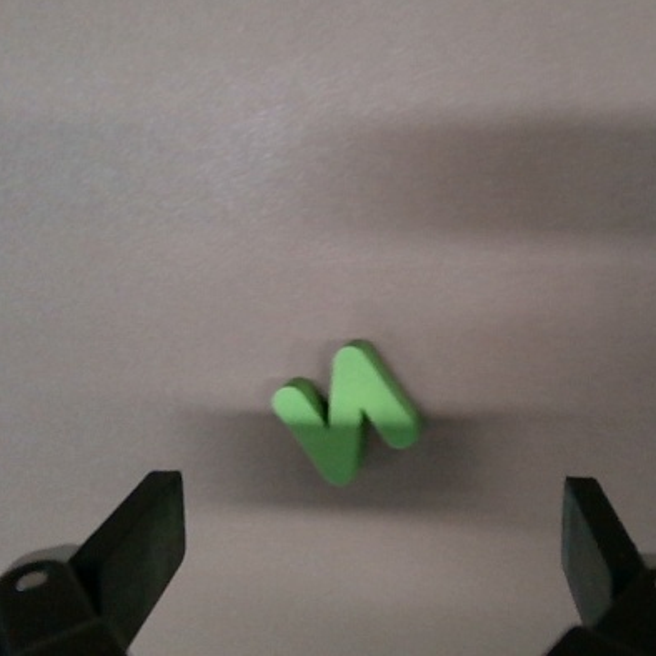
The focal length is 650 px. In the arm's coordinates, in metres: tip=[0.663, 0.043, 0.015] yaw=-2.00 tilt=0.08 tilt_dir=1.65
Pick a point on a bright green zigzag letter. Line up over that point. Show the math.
Bright green zigzag letter: pixel (367, 393)
Spot straight below the gripper: (382, 475)
Error right in the picture ≈ -0.003 m
Error up in the picture ≈ 0.027 m
Picture right, in the arm's axes = (cos(yaw), sin(yaw)) = (cos(-2.00), sin(-2.00)) = (-0.416, -0.909)
Picture up, in the arm's axes = (-sin(yaw), cos(yaw)) = (0.909, -0.416)
Move = error right × picture right + error up × picture up = -0.003 × (-0.416, -0.909) + 0.027 × (0.909, -0.416) = (0.026, -0.009) m
Target = tip + move = (0.663, 0.043) + (0.026, -0.009) = (0.689, 0.034) m
Length of the move = √(0.026² + (-0.009)²) = 0.028 m
Lined up already (within 0.02 m)? 0.028 ≥ 0.02, so no
